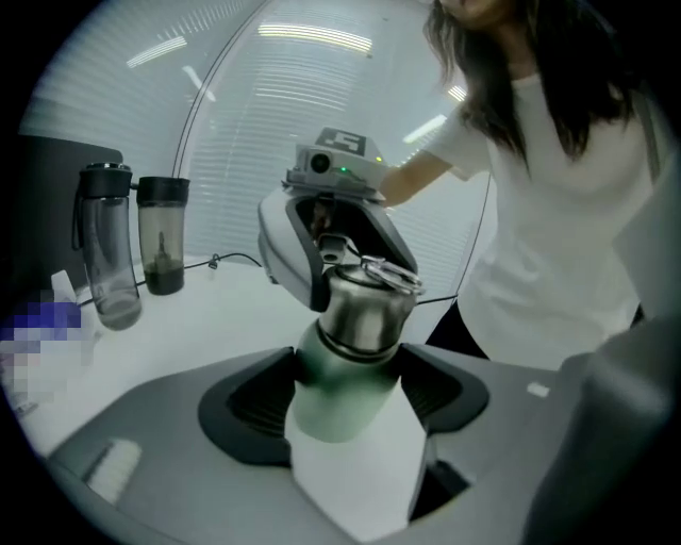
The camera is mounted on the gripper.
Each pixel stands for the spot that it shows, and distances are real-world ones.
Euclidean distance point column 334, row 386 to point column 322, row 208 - 14.1cm
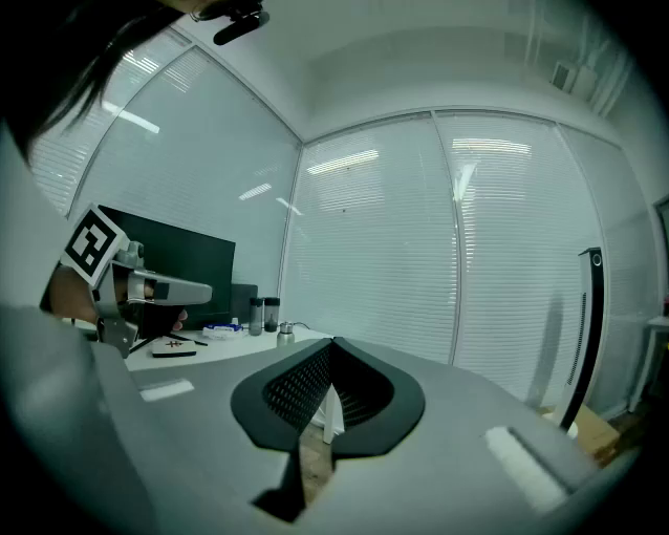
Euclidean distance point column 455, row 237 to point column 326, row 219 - 80.4cm
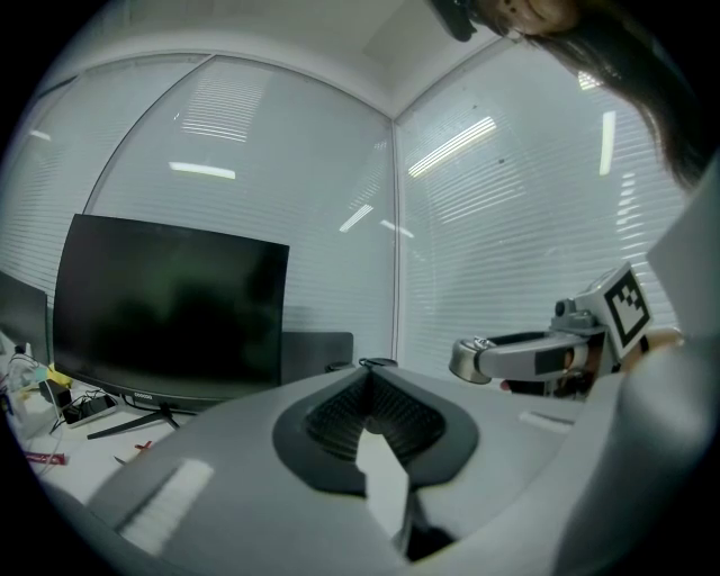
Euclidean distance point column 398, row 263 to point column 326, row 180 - 47.1cm
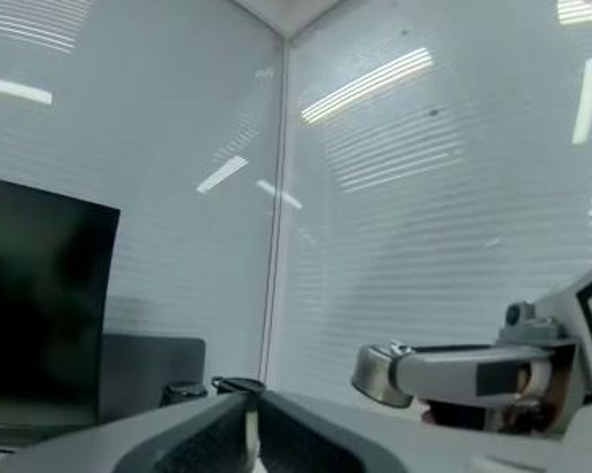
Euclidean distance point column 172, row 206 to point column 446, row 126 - 66.8cm
